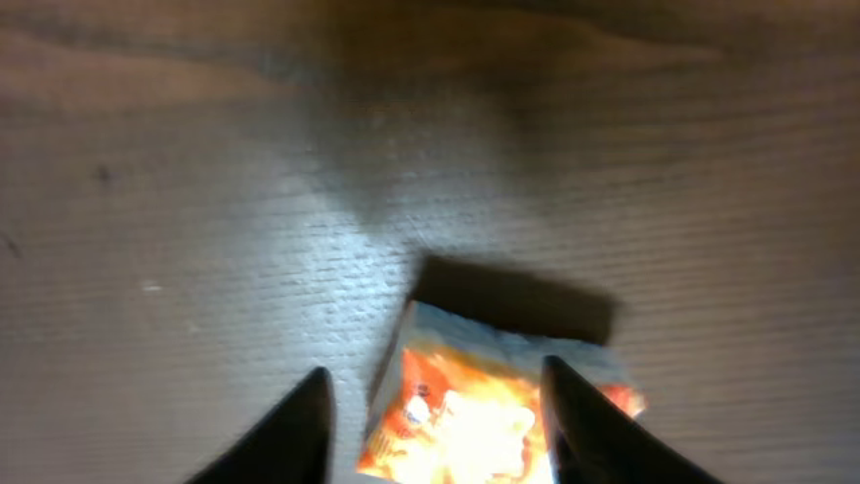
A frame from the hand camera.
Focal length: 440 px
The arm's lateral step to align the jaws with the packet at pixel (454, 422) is 0.8 centimetres to the right.
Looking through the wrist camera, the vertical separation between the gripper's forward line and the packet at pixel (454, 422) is 2.6 centimetres down.
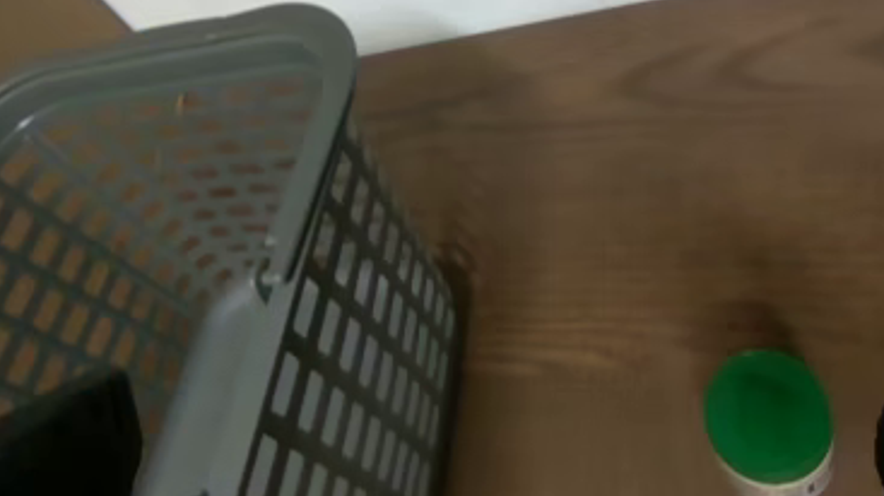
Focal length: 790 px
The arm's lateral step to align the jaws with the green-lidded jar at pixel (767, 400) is 14.2 centimetres to the right.
